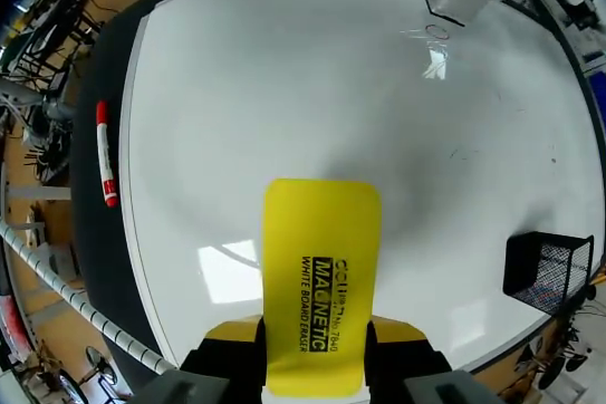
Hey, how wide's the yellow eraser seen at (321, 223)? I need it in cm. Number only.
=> 4.7
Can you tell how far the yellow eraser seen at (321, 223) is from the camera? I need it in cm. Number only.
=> 9.5
